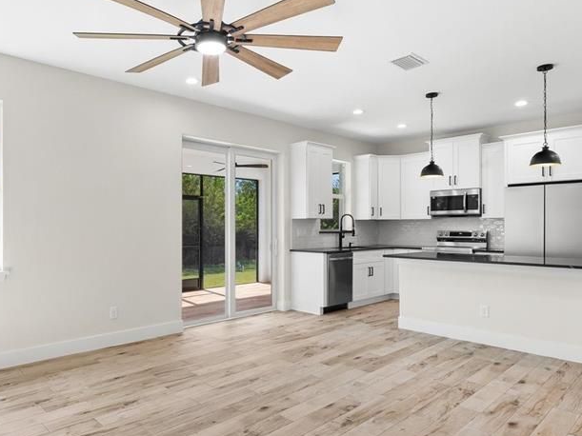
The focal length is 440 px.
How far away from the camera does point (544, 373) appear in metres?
4.00

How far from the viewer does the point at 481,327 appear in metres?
4.95

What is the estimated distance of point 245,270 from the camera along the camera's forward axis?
616cm

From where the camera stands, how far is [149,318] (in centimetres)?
482

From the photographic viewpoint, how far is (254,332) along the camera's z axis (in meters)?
5.20

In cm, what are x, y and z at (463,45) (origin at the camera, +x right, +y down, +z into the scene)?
(146, -148, 395)

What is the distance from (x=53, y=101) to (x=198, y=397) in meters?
3.09

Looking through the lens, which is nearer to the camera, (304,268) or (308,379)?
(308,379)

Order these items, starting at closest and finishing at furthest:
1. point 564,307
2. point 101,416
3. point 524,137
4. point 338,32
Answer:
point 101,416 → point 338,32 → point 564,307 → point 524,137

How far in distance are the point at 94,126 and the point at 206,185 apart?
1.68 metres

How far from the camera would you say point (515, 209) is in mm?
6085

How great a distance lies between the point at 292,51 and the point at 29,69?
2.47 metres

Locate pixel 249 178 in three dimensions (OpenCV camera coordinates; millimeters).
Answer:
(-631, -568, 6274)

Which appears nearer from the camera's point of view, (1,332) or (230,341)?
(1,332)

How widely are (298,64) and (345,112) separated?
2.01 meters

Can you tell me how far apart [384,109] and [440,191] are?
210 centimetres

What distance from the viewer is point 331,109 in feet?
19.7

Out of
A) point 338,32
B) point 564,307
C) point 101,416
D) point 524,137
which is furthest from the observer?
point 524,137

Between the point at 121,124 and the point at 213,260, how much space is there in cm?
213

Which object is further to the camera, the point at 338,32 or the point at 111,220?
the point at 111,220

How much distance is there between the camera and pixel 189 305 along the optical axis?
5.61m

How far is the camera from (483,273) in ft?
16.3

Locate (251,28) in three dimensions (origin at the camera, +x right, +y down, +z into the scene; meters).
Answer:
(-0.24, -1.11, 2.56)
